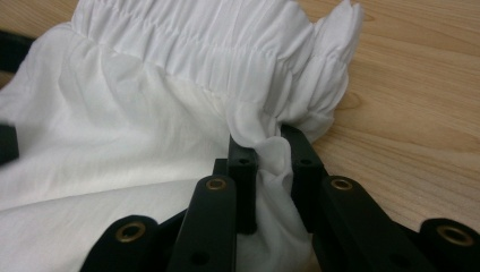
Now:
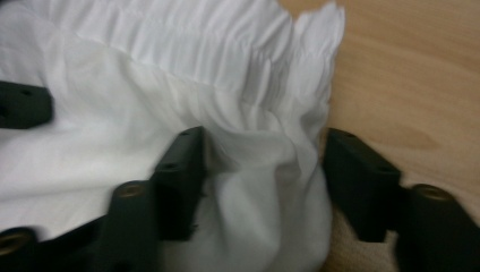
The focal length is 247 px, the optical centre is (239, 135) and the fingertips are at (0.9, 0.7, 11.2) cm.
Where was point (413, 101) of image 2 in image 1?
[456, 103]
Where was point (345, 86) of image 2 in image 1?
[379, 89]
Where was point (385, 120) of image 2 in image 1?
[425, 123]
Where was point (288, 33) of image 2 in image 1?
[311, 42]
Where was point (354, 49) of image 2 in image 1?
[387, 53]
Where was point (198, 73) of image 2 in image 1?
[229, 87]
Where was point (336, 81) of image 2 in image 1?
[369, 84]
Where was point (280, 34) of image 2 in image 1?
[304, 45]
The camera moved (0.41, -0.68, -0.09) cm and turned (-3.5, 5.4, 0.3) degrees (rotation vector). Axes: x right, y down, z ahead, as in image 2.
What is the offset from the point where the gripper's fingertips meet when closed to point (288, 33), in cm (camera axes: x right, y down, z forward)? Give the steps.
Match in image 1: (311, 42)
Lens distortion: small
With the camera's turn undone = (311, 42) rotated by (3.5, -5.4, -0.3) degrees = (287, 26)
Disparity in y = 26 - 33 = -7 px, too small to triangulate
Depth ≈ 12.8 cm
Right of the camera = (x - centre x) * depth / focal length = (288 - 239) * 12.8 / 247 = 2.5 cm
Down from the camera = (y - centre y) * depth / focal length = (33 - 135) * 12.8 / 247 = -5.3 cm
From the fingertips = (right, down, depth) - fingertips = (2.5, -5.3, 12.8) - (0.9, 0.7, 11.2) = (1.6, -6.0, 1.6) cm
If I closed now, would that point be between the fingertips? no
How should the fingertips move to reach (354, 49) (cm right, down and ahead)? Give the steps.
Match in image 1: (387, 53)
Lens distortion: small
With the camera's turn undone = (387, 53) rotated by (3.5, -5.4, -0.3) degrees = (359, 40)
Disparity in y = 40 - 49 = -9 px, too small to triangulate
Depth ≈ 13.8 cm
Right of the camera = (x - centre x) * depth / focal length = (354 - 239) * 13.8 / 247 = 6.4 cm
Down from the camera = (y - centre y) * depth / focal length = (49 - 135) * 13.8 / 247 = -4.8 cm
From the fingertips = (right, down, depth) - fingertips = (6.4, -4.8, 13.8) - (0.9, 0.7, 11.2) = (5.5, -5.5, 2.6) cm
If I closed now, would that point be between the fingertips? no
